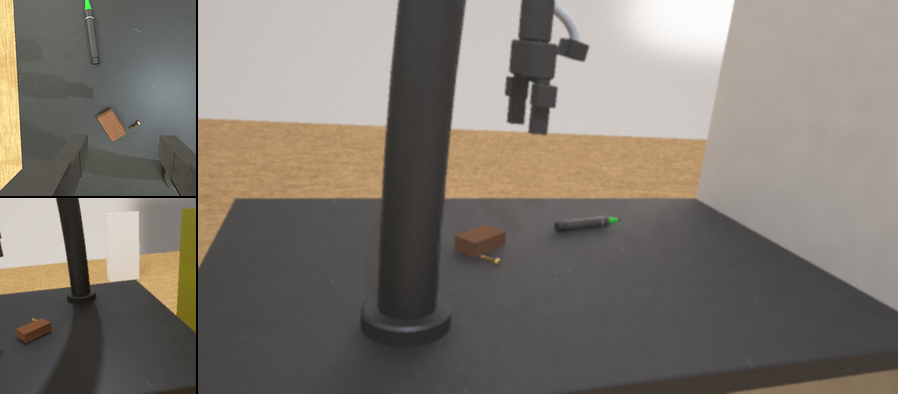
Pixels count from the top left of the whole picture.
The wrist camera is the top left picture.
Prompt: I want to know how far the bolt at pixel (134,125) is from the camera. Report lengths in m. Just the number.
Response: 0.265

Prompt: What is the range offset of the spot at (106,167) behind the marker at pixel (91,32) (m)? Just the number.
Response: 0.069

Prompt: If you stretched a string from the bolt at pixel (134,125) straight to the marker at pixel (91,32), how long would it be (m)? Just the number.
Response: 0.221

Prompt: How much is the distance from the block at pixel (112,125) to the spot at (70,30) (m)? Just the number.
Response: 0.220

